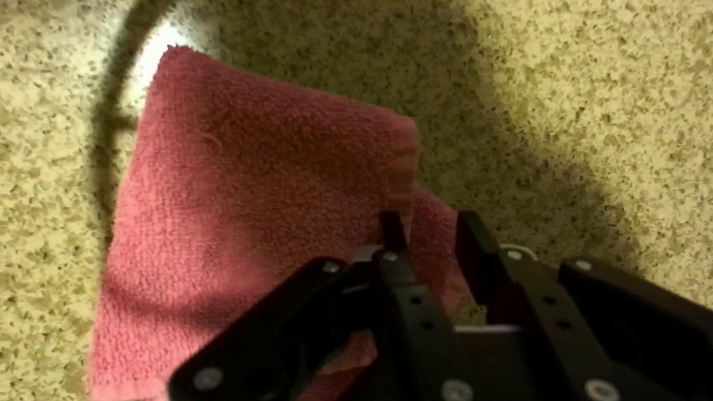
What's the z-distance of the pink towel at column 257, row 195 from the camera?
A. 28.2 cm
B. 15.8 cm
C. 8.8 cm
B

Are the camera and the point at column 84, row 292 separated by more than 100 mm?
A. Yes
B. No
A

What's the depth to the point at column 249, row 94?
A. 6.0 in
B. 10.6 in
A

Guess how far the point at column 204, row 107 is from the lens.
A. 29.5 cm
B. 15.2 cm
B

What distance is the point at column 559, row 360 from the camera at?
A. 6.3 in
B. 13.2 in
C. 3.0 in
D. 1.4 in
C

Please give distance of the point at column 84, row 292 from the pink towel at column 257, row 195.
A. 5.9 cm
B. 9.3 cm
B

